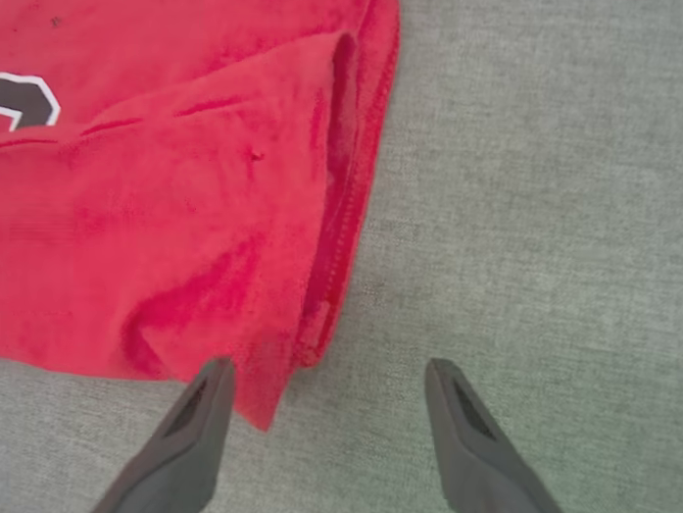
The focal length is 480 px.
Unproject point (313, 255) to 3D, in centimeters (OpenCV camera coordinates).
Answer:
(-0.8, 0.0, 13.5)

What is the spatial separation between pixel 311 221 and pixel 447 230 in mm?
42

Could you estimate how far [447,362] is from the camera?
10.3cm

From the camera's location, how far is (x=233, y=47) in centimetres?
17.1

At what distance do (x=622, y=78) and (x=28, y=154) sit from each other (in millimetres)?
195

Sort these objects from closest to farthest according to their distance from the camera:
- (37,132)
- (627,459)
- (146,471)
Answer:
1. (146,471)
2. (627,459)
3. (37,132)

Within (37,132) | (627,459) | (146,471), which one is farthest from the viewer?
(37,132)

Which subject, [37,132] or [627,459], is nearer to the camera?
[627,459]

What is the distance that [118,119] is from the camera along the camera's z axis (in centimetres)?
16.5

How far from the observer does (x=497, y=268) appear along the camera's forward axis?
5.71 inches

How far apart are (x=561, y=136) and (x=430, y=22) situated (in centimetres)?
5.8

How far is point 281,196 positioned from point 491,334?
73 millimetres

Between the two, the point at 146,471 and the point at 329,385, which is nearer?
the point at 146,471

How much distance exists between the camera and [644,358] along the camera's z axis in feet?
0.433

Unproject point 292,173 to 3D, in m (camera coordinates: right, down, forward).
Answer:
(-0.015, -0.024, 0.146)

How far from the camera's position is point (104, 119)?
0.549ft

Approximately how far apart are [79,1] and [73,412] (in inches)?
6.26

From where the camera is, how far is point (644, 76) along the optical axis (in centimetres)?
15.4

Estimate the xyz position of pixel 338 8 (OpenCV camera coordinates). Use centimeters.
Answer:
(-0.1, -8.0, 16.9)

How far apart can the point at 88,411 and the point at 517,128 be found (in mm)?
168

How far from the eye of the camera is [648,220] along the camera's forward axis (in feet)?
0.465

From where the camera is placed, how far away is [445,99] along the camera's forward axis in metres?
0.162
